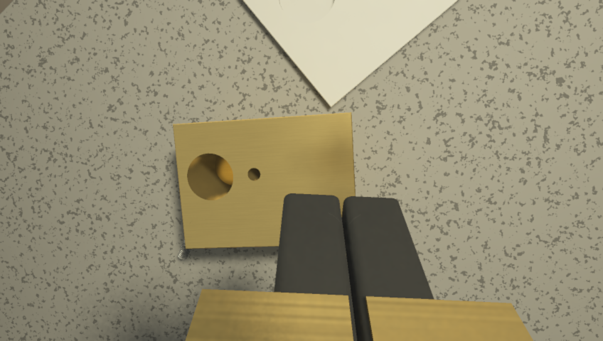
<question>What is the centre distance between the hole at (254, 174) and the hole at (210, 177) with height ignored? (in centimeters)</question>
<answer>2.6</answer>
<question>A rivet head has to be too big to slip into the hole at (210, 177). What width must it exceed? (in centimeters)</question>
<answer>2.8</answer>
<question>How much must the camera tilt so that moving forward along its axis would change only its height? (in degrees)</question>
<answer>10</answer>
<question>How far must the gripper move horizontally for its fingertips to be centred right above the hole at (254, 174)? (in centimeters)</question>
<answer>5.0</answer>
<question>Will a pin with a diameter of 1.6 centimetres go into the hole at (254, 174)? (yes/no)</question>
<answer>No</answer>
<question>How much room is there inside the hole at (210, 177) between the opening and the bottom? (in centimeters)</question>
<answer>5.1</answer>
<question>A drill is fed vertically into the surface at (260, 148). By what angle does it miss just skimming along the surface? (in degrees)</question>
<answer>90</answer>
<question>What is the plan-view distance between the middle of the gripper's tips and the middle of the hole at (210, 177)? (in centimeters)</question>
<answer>7.6</answer>
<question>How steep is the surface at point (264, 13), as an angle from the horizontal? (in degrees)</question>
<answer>0</answer>
